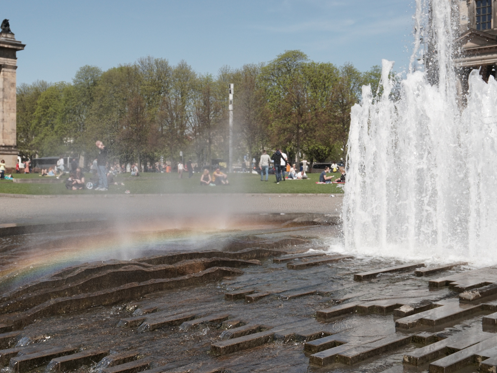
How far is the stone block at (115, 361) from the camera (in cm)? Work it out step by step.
Edge pixels: (94, 369), (138, 352)
Real size ~ 32.8 cm
Size in pixels = sqrt((138 - 94)**2 + (369 - 352)**2) = 47 px
Focal length ~ 570 px
Distance from the camera = focal length * real size / size in pixels = 570 * 32.8 / 47 = 397.8 cm
